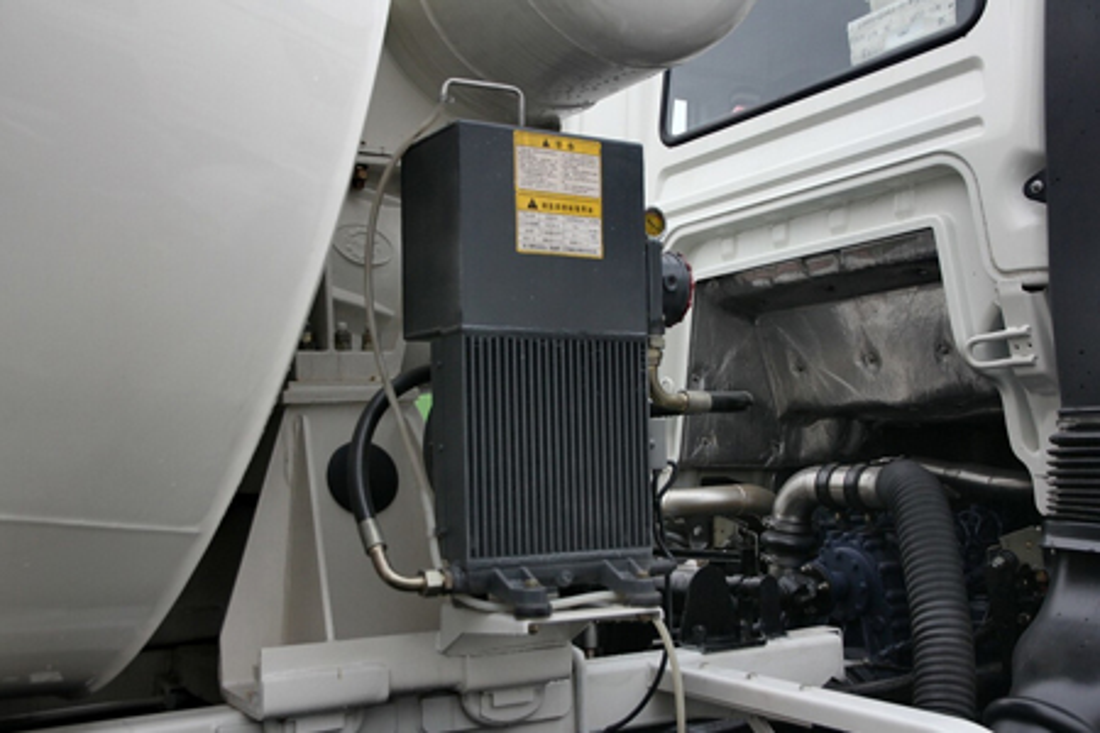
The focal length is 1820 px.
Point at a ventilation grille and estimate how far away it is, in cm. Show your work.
Pixel: (556, 445)
Edge pixels: (551, 338), (561, 553)
Size in the image = sqrt((561 - 551)^2 + (553 - 338)^2) = 215 px
True size: about 30.6 cm
Depth = focal length * true size / size in the image = 1820 * 30.6 / 215 = 259.0 cm
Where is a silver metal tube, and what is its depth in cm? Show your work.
Pixel: (979, 477)
Edge pixels: (913, 460), (1032, 487)
Size in the image = sqrt((1032 - 913)^2 + (487 - 460)^2) = 122 px
True size: about 25.1 cm
Depth = focal length * true size / size in the image = 1820 * 25.1 / 122 = 374.4 cm
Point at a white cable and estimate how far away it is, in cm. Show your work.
Pixel: (377, 338)
Edge pixels: (397, 147), (436, 563)
Size in the image = sqrt((436 - 397)^2 + (563 - 147)^2) = 418 px
True size: about 60.7 cm
Depth = focal length * true size / size in the image = 1820 * 60.7 / 418 = 264.3 cm
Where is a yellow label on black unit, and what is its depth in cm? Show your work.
Pixel: (558, 196)
Edge pixels: (548, 135), (568, 255)
Size in the image = sqrt((568 - 548)^2 + (255 - 135)^2) = 122 px
True size: about 17.4 cm
Depth = focal length * true size / size in the image = 1820 * 17.4 / 122 = 259.6 cm
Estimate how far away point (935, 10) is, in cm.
360.3
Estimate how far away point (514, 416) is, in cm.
254.1
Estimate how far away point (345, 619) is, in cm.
272.8
